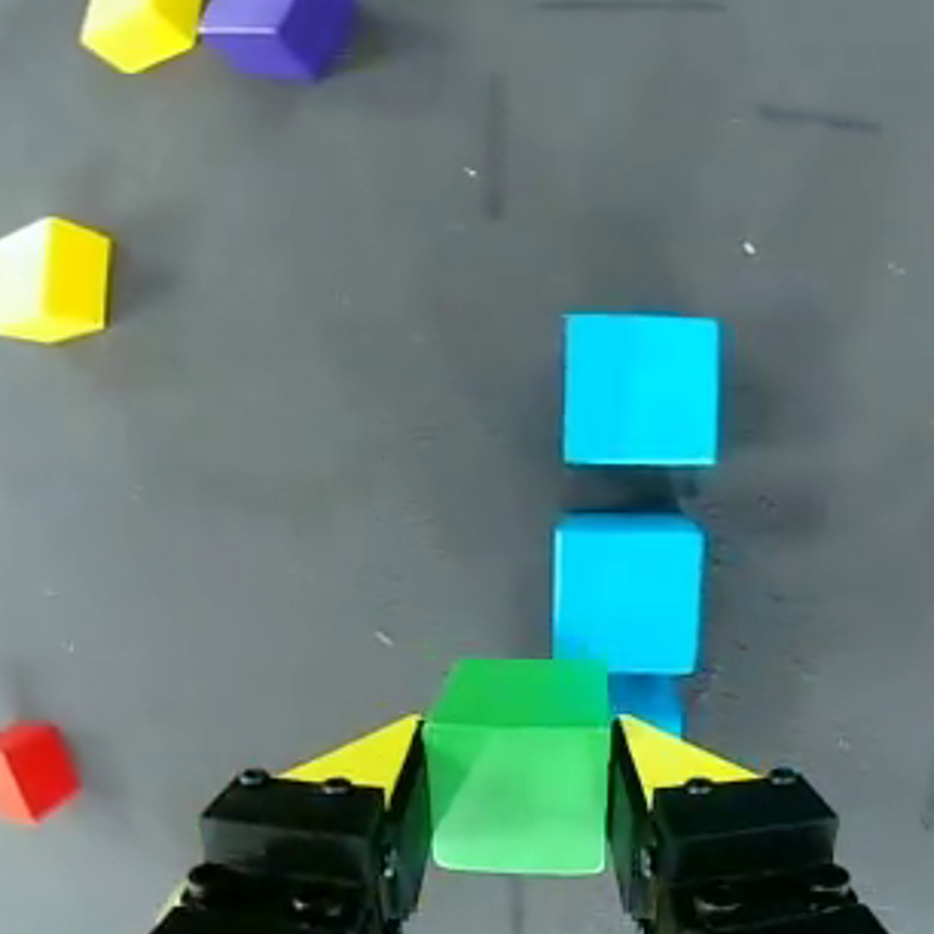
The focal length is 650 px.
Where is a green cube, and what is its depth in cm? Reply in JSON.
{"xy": [517, 727], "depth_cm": 9.0}
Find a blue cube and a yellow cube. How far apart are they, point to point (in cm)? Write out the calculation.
Blue cube: pixel (639, 373), depth ≈ 12.4 cm
Yellow cube: pixel (144, 7), depth ≈ 12.5 cm
Difference across the image ≈ 18.7 cm
Depth difference = 12.5 − 12.4 = 0.1 cm
Straight-line distance = √(difference across the image² + depth difference²) = √(18.7² + 0.1²) = 18.7 cm
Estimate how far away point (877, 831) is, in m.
0.159
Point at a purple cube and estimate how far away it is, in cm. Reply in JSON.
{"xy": [282, 10], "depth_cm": 12.1}
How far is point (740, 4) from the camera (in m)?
0.139
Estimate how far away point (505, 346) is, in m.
0.155
